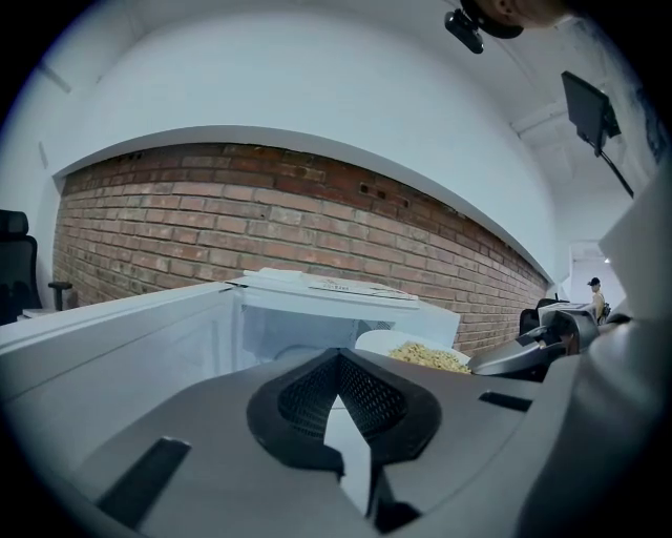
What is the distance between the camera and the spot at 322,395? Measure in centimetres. 8 centimeters
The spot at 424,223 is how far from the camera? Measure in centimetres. 64 centimeters
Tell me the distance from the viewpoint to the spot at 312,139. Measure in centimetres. 41 centimeters
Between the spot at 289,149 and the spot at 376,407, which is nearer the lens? the spot at 376,407
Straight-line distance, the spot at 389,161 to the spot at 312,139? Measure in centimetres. 26 centimeters
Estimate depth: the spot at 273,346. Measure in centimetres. 42 centimeters
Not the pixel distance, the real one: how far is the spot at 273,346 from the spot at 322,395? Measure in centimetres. 41 centimeters
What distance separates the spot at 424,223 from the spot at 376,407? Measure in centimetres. 74 centimeters
